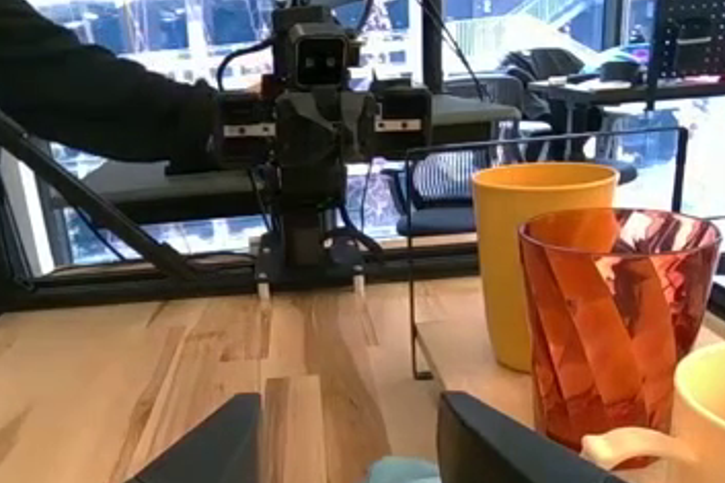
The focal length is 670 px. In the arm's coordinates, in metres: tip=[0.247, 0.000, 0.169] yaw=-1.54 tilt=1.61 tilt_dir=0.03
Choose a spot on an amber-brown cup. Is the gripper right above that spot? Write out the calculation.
Amber-brown cup: at (619, 264)
Spot straight below the gripper: below the picture
Error right in the picture ≈ 0.125 m
Error up in the picture ≈ 0.174 m
Picture right, in the arm's axes = (cos(yaw), sin(yaw)) = (cos(-1.54), sin(-1.54)) = (0.031, -1.000)
Picture up, in the arm's axes = (-sin(yaw), cos(yaw)) = (1.000, 0.031)
Move = error right × picture right + error up × picture up = 0.125 × (0.031, -1.000) + 0.174 × (1.000, 0.031) = (0.178, -0.120) m
Goal = tip + move = (0.247, 0.000) + (0.178, -0.120) = (0.425, -0.120) m
Length of the move = √(0.178² + (-0.120)²) = 0.215 m
Lined up (within 0.02 m)? 0.215 ≥ 0.02, so no
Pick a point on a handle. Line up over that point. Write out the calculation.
Handle: at (623, 444)
Spot straight below the gripper: below the picture
Error right in the picture ≈ 0.089 m
Error up in the picture ≈ 0.085 m
Picture right, in the arm's axes = (cos(yaw), sin(yaw)) = (cos(-1.54), sin(-1.54)) = (0.031, -1.000)
Picture up, in the arm's axes = (-sin(yaw), cos(yaw)) = (1.000, 0.031)
Move = error right × picture right + error up × picture up = 0.089 × (0.031, -1.000) + 0.085 × (1.000, 0.031) = (0.088, -0.086) m
Goal = tip + move = (0.247, 0.000) + (0.088, -0.086) = (0.335, -0.086) m
Length of the move = √(0.088² + (-0.086)²) = 0.123 m
Already lined up (within 0.02 m)? 0.123 ≥ 0.02, so no
